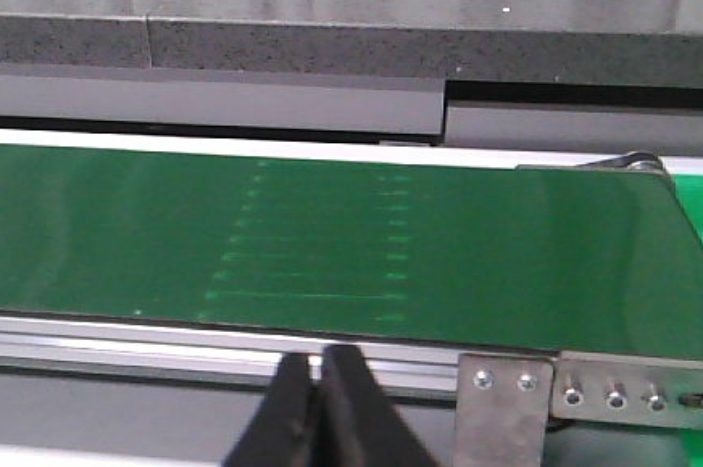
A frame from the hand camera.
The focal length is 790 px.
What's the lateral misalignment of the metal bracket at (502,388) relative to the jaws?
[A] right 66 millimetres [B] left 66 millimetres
A
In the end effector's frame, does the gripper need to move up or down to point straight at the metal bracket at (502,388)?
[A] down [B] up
A
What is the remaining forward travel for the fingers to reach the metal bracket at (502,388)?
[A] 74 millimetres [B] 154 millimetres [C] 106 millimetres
B
